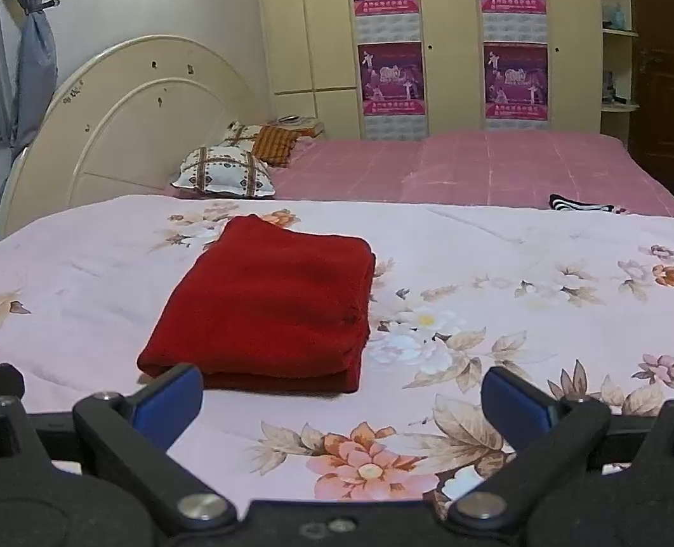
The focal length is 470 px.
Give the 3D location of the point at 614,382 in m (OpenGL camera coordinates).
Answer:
(0.242, -0.096, -0.361)

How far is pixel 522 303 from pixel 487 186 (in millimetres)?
1048

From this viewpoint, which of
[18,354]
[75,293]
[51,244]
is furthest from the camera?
[51,244]

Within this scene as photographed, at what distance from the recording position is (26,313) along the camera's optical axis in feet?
1.89

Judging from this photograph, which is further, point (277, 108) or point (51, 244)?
point (277, 108)

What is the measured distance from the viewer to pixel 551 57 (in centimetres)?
240.0

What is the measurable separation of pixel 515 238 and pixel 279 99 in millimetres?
2618

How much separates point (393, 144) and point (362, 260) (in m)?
1.92

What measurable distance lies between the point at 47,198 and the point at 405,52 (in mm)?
2134

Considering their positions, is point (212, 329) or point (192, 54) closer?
point (212, 329)

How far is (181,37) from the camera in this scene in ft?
6.16

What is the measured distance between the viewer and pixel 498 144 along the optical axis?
6.254ft

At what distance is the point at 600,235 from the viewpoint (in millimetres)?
610

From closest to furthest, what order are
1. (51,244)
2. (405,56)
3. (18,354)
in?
(18,354), (51,244), (405,56)

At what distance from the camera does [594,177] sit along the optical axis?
58.25 inches

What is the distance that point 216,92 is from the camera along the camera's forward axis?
7.260 ft

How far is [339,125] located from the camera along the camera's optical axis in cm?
293.7

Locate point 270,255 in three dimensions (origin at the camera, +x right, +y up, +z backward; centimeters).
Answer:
(-7.2, 1.9, -51.4)

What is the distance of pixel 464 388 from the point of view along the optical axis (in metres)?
0.38

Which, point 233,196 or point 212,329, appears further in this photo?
point 233,196

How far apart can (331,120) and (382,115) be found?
0.33 metres

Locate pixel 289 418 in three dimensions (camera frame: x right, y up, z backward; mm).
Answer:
(-38, -116, -372)

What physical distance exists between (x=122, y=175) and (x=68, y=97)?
390 mm
